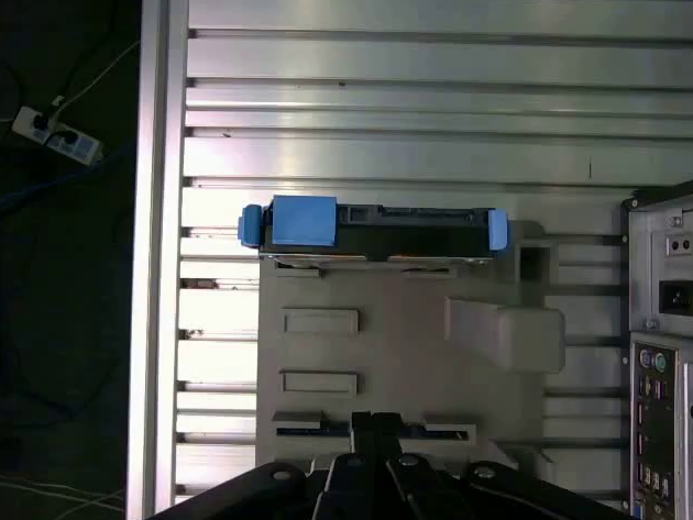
**Estimate the distance that separates the fixture seen at (403, 349) and the point at (262, 356). Roughly is fine. Write numbers in words.**
One hundred six millimetres

**Estimate the distance that separates the point at (444, 385) and the point at (323, 402). Roughly is fine. Write numbers in words.**
Ninety-two millimetres

**Estimate the distance that separates the point at (567, 312) and the point at (512, 209). Roughly is fine. Write numbers in words.**
Ninety-one millimetres

**Estimate the distance that separates the point at (124, 187) and the point at (35, 106). Roughly is fine. Write numbers in words.**
Three hundred twenty-nine millimetres

**Are the camera and the point at (35, 106) separated by more than 600 millimetres? Reply YES or NO.**
YES

**Next: the point at (124, 187) or the point at (444, 385), which is closer to the camera?**
The point at (444, 385)

**How far does the point at (512, 209) lie from the point of view of this shot? Roughly is fine. Write numbers in words.**
Three hundred forty-one millimetres

